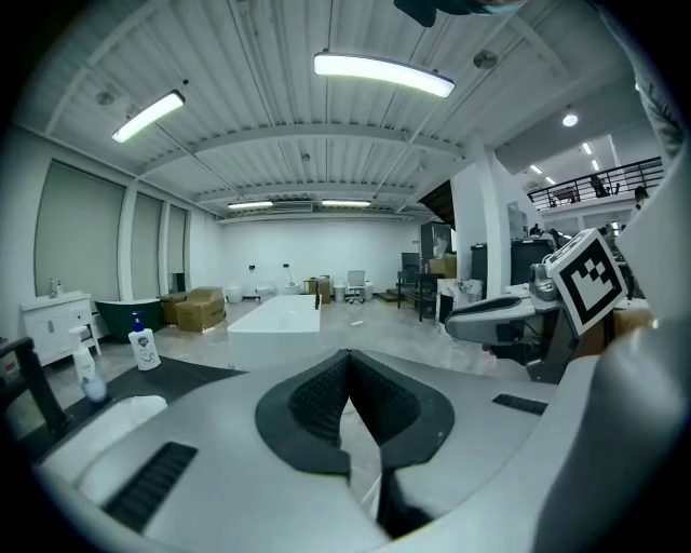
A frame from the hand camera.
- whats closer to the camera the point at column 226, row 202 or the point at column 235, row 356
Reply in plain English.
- The point at column 235, row 356, it seems.
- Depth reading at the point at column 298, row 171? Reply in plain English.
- Estimated at 2.91 m.
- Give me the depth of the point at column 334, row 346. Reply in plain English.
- About 2.01 m.
